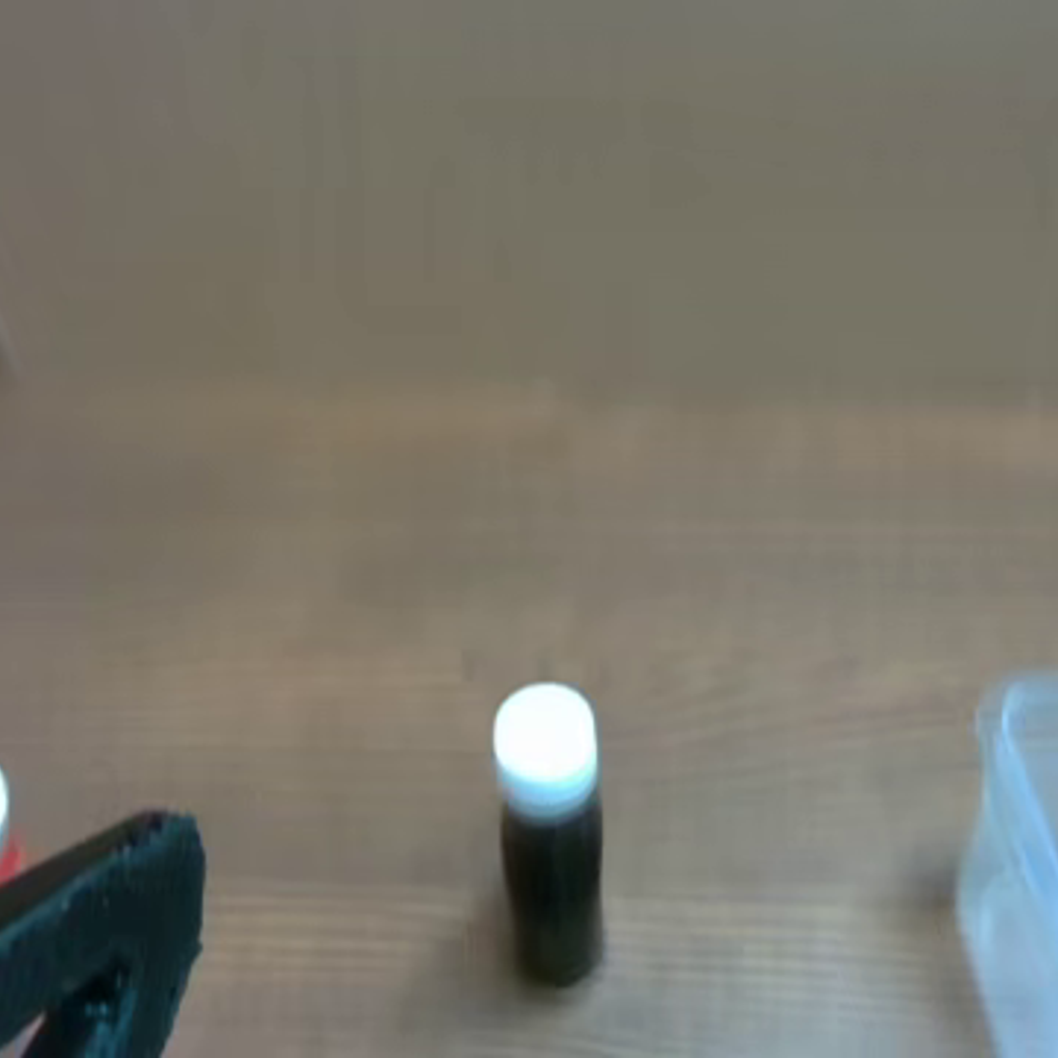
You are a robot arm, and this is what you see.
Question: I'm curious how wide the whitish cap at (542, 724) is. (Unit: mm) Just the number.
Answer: 29

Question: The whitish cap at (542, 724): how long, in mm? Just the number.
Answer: 41

